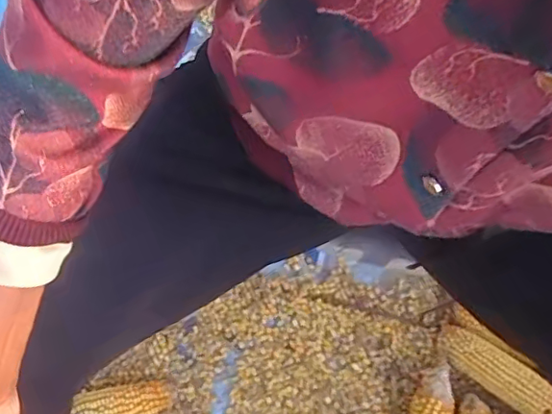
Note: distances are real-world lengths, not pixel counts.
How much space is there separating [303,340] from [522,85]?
0.543 meters

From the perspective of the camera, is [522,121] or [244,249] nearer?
[522,121]

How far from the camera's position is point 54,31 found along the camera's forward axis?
254 millimetres

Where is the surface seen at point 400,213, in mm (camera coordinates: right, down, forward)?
(71, 4, 340)

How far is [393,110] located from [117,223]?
0.251m

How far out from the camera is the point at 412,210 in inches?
13.15

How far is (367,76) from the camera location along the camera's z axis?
0.897 ft

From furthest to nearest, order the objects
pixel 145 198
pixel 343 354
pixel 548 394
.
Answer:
1. pixel 343 354
2. pixel 548 394
3. pixel 145 198

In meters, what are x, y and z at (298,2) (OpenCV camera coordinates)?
(0.009, -0.096, 0.258)

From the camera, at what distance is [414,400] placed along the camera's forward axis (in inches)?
28.38

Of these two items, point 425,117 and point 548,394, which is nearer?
point 425,117

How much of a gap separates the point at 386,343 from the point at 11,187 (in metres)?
0.581

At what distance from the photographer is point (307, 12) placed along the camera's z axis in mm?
261

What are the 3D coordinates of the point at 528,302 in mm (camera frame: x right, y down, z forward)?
(210, 81, 512)

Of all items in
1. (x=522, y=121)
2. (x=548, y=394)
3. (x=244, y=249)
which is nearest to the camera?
(x=522, y=121)

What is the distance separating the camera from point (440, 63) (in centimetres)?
25.8

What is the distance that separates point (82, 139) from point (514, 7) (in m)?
0.230

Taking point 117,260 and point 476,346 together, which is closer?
point 117,260

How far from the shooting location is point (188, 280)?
484mm

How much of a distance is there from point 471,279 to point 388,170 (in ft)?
0.841

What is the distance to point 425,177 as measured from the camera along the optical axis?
0.305 meters

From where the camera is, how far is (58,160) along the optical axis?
301 mm

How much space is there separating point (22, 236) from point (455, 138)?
24.8 cm
